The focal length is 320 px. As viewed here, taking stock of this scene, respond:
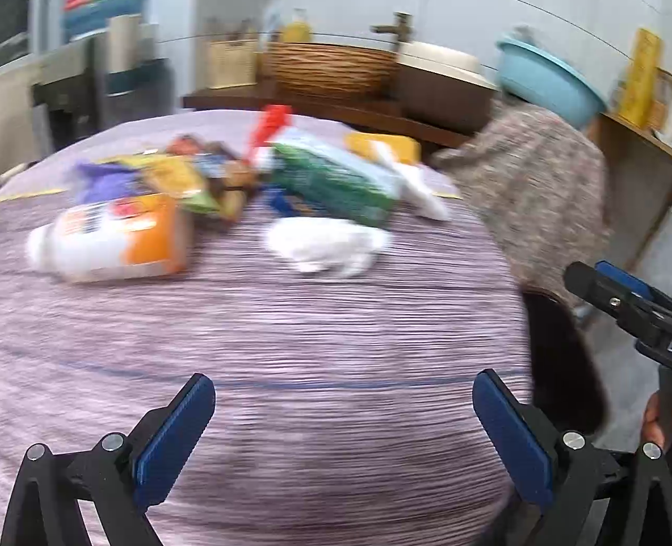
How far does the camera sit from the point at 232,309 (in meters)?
0.21

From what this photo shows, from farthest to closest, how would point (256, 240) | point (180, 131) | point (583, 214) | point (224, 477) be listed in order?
point (583, 214) → point (180, 131) → point (256, 240) → point (224, 477)

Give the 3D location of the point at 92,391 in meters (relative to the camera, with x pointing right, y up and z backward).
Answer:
(-0.149, -0.070, -0.145)

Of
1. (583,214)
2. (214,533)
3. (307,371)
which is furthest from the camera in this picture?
(583,214)

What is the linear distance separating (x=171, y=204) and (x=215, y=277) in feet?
0.21

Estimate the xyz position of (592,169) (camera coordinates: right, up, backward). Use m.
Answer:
(0.614, 0.256, -0.563)

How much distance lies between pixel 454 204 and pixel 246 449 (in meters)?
0.34

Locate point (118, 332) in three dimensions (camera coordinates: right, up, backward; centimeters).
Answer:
(-14.8, -3.9, -17.9)

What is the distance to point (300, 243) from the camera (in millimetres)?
232

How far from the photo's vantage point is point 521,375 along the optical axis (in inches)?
7.59

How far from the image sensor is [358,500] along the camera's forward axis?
0.421 ft

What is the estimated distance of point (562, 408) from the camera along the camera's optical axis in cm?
42.9

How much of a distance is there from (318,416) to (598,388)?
0.48 metres

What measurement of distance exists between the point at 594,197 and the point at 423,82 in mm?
507

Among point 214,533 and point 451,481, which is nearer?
point 214,533

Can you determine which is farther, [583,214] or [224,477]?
[583,214]

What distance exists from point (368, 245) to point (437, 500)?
173mm

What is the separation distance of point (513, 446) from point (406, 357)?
126 millimetres

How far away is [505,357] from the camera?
203 millimetres

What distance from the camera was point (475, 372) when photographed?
0.636 ft

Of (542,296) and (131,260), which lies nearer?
(131,260)

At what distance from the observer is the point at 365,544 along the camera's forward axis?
11.1 cm

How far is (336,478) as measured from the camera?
0.14 metres
